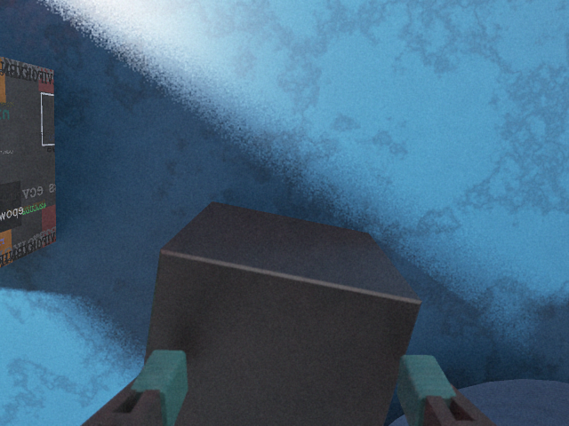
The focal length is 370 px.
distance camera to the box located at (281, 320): 11 centimetres.
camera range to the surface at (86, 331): 19 centimetres.
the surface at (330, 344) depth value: 11 centimetres.
